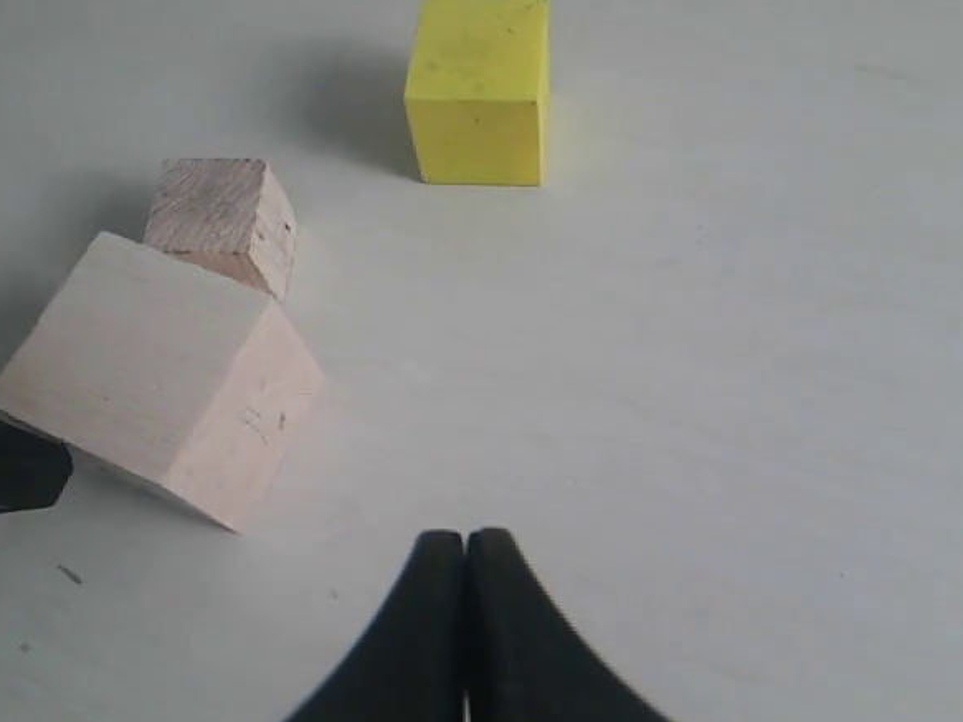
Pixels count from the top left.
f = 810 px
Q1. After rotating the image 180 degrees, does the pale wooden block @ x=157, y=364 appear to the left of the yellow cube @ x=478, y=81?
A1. no

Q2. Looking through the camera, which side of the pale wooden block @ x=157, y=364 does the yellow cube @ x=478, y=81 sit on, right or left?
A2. right

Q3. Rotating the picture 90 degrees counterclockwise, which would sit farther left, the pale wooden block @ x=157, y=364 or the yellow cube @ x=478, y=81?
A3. the yellow cube

